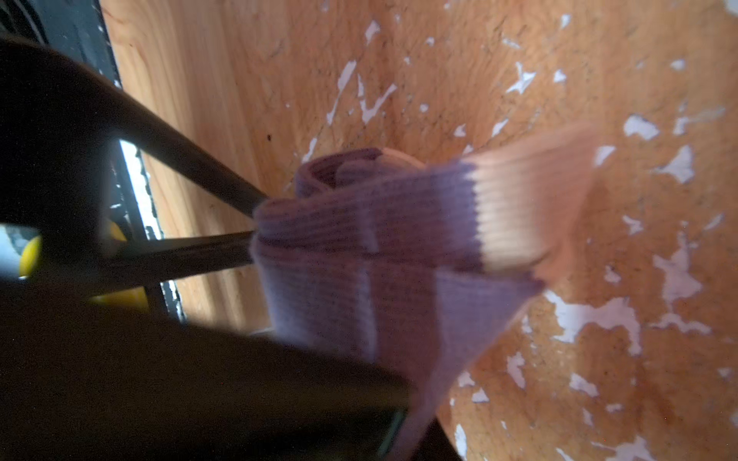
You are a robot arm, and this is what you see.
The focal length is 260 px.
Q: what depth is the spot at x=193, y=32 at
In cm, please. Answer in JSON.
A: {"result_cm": 11.2}
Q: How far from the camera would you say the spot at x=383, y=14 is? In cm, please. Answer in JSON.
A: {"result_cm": 9.1}
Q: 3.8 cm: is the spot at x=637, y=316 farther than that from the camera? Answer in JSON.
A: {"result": true}
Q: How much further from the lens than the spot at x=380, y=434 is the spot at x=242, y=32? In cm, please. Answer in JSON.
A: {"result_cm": 5.2}
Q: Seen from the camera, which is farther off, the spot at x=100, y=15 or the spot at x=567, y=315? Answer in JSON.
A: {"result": "spot at x=100, y=15"}
